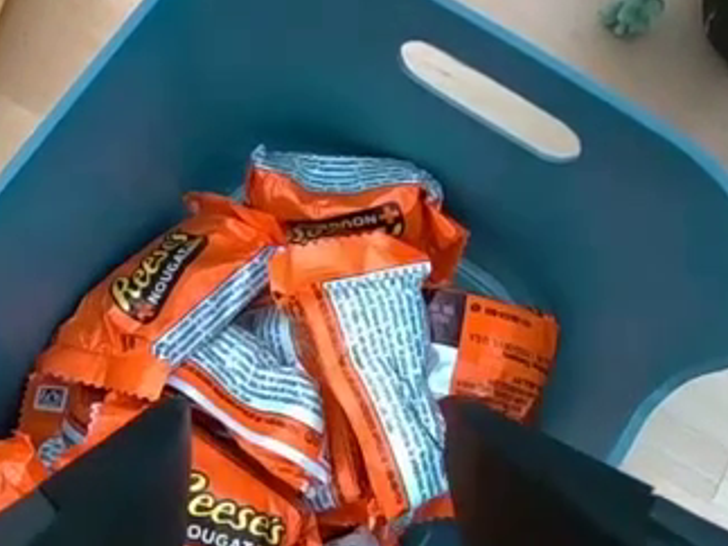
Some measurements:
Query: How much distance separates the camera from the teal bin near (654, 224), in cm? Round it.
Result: 17 cm.
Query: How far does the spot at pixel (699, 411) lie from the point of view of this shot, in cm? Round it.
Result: 23 cm.
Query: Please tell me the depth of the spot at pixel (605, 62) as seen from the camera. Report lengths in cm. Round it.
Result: 26 cm.
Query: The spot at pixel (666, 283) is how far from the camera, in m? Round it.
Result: 0.17 m.
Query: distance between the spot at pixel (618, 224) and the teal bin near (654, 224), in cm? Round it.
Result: 1 cm.
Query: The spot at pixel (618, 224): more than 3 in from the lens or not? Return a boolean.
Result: True
